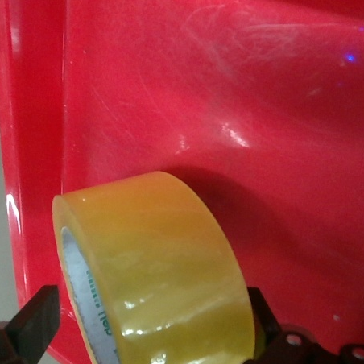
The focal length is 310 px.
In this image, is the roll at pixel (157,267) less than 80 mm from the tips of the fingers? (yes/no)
yes

